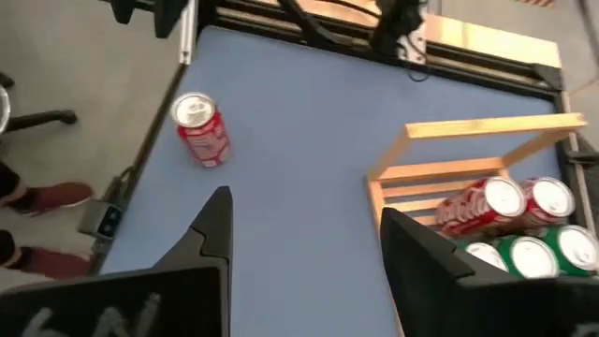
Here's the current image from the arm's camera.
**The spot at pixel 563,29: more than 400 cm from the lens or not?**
no

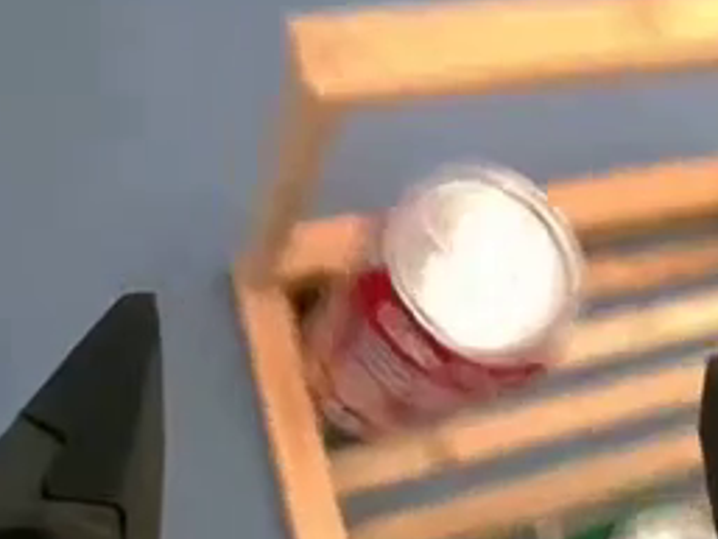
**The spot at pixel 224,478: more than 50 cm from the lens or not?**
no

